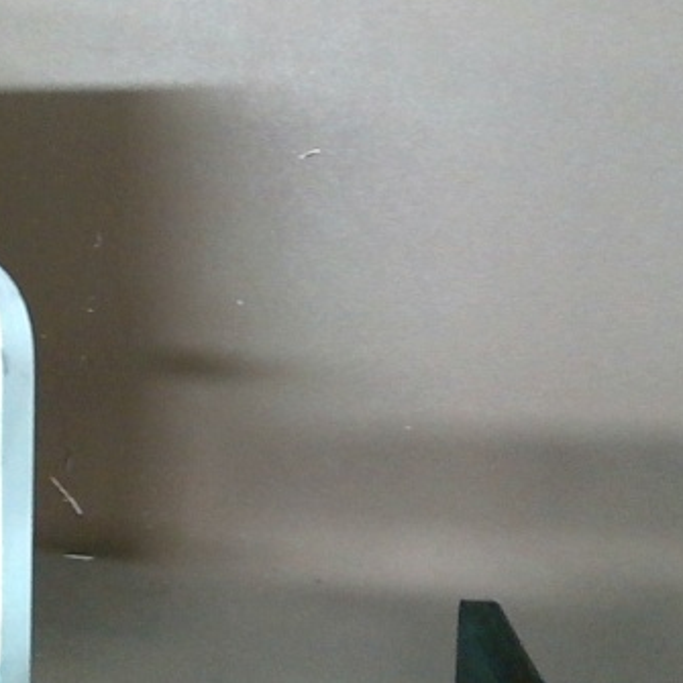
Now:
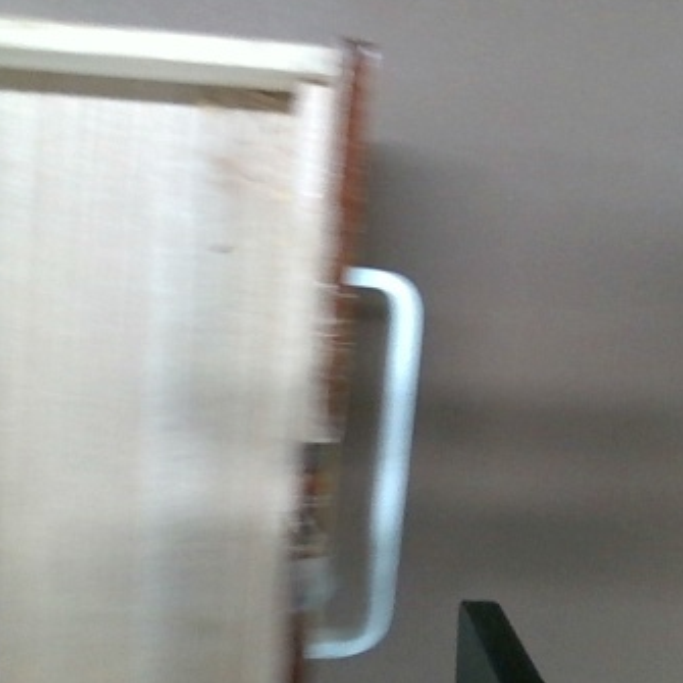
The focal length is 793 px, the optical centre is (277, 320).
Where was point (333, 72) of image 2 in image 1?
out of view
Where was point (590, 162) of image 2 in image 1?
out of view
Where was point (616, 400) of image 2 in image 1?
out of view
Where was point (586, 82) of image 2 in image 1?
out of view
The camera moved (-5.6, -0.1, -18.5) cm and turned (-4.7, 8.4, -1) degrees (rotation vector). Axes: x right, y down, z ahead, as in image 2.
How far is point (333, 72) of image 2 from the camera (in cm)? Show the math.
In image 1: out of view, so can't triangulate
Depth ≈ 27.7 cm
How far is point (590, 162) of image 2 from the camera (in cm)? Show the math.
In image 1: out of view, so can't triangulate
Depth ≈ 43.9 cm
